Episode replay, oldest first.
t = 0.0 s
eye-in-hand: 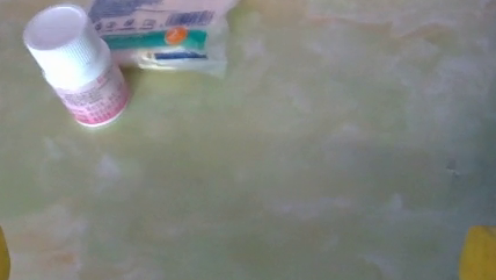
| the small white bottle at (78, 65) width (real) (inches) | 1.1 |
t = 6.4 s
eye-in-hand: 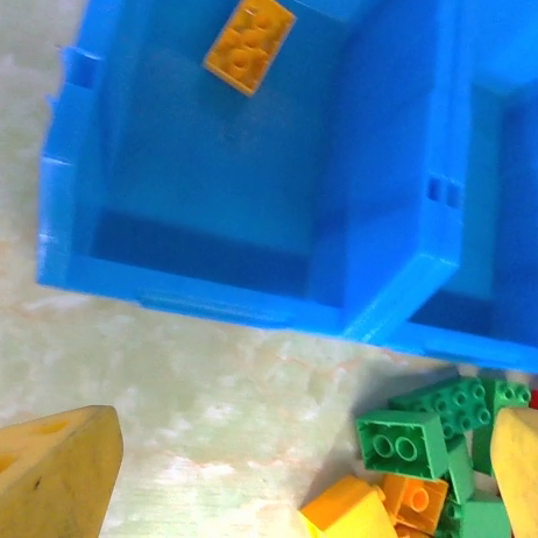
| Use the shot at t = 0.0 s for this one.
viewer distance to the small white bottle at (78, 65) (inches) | 6.9 |
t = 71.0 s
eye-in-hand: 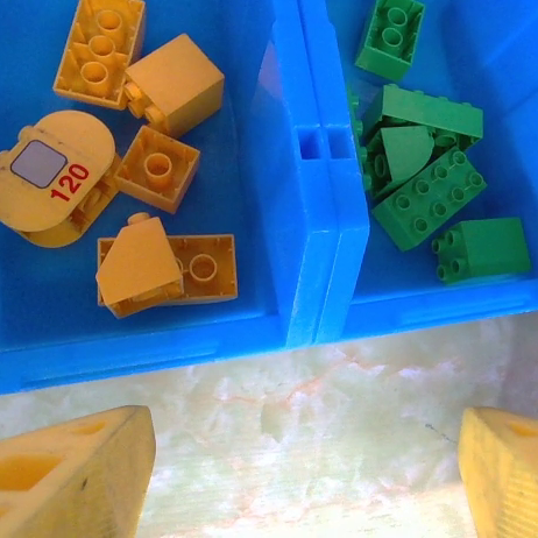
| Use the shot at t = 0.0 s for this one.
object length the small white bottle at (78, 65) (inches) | 2.2 |
